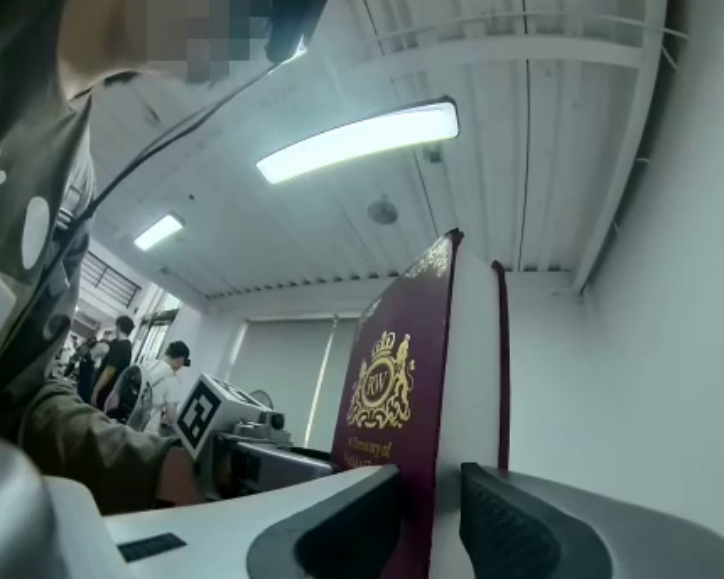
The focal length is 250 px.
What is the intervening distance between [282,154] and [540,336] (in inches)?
97.24

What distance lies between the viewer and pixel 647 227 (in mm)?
984

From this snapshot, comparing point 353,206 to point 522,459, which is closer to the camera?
point 522,459

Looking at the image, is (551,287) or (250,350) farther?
(250,350)

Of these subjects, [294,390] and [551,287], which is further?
[294,390]

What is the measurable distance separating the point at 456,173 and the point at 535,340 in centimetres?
160.0

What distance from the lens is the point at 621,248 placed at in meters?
1.31

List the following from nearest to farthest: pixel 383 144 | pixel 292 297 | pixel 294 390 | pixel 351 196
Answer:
pixel 383 144
pixel 351 196
pixel 294 390
pixel 292 297

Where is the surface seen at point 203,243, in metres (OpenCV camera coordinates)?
(-2.129, -0.654, 3.397)

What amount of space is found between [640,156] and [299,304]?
12.465ft

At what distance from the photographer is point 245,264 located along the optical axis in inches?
141.08

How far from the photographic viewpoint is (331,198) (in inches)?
90.45

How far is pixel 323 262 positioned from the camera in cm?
314.2

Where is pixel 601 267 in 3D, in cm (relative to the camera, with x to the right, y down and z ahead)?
(206.6, -30.1, 165.9)

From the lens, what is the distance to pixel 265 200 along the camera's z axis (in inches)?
98.29

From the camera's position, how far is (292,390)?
10.264 ft

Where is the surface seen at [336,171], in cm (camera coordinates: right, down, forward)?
(-22.2, -93.2, 204.7)

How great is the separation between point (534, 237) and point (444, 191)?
2.945 ft

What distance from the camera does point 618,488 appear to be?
2.680ft

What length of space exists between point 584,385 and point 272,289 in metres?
4.15

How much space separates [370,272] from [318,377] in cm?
141.2

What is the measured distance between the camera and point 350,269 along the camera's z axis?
10.227 ft

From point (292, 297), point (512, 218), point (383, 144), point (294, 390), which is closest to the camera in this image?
point (383, 144)
